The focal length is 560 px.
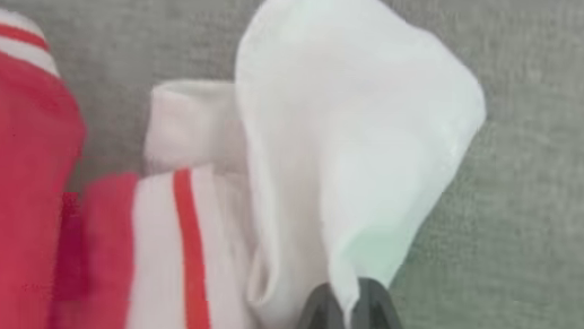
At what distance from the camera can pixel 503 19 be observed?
0.14 m

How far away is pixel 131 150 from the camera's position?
0.13m

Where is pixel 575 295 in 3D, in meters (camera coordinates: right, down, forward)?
(0.065, 0.030, 0.122)

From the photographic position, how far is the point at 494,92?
0.13 m

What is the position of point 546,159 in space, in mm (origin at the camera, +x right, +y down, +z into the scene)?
(61, -1, 129)

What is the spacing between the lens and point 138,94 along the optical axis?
13.7 centimetres

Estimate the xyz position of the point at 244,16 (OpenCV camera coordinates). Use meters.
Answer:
(-0.011, -0.036, 0.141)

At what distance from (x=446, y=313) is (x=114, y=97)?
0.09 meters

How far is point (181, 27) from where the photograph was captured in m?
0.14

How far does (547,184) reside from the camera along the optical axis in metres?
0.13

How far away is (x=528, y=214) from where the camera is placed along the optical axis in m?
0.13

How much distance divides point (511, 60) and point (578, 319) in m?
0.06

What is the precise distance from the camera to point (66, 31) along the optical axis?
5.61 inches

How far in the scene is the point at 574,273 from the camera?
0.404ft
